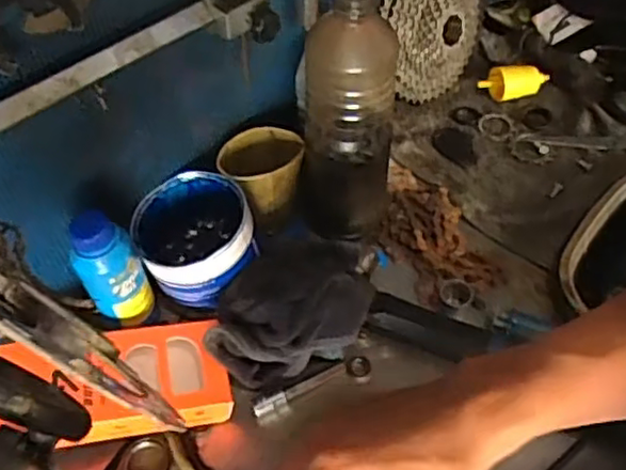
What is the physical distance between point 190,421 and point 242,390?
0.181 feet

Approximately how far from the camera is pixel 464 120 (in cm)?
77.6

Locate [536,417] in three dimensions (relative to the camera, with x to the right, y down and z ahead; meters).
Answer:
(0.120, 0.096, 0.381)

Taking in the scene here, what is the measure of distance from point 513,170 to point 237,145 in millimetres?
298

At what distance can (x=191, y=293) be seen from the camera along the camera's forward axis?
0.588 metres

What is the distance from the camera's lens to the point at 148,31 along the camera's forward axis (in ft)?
1.580

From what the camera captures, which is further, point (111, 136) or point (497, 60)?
point (497, 60)

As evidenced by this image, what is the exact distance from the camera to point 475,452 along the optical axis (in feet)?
1.222

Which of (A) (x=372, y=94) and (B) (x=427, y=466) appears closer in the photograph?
(B) (x=427, y=466)

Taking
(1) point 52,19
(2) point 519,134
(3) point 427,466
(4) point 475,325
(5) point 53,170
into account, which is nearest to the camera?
(3) point 427,466

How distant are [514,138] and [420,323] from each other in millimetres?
274

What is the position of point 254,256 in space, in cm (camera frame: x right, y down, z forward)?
(-5.1, 1.7, 59.4)

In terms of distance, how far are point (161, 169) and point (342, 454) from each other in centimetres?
33.0

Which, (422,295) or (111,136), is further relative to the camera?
(422,295)

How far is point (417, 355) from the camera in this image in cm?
61.1

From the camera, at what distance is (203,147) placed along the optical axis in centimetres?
63.7

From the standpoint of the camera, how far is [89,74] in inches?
18.16

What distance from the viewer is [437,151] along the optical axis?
74.5 cm

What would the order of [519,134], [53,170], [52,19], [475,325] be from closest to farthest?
1. [52,19]
2. [53,170]
3. [475,325]
4. [519,134]

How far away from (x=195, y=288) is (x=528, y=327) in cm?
28.7

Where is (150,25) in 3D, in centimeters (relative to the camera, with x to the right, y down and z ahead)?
(-12.2, -15.8, 49.4)

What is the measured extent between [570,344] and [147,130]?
363mm

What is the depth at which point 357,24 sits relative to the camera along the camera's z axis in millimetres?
487
